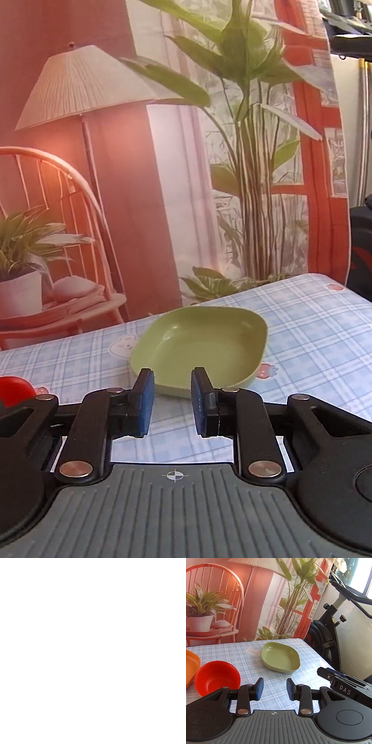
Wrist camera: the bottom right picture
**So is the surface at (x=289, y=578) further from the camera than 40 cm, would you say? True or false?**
true

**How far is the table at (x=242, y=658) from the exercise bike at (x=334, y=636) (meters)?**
~0.676 m

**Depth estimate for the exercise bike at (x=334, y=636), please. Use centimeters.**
~73.3 cm

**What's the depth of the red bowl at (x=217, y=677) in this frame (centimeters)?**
~25.6 cm

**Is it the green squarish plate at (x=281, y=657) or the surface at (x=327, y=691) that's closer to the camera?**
the surface at (x=327, y=691)

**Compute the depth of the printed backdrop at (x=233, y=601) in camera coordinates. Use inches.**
~17.3 in

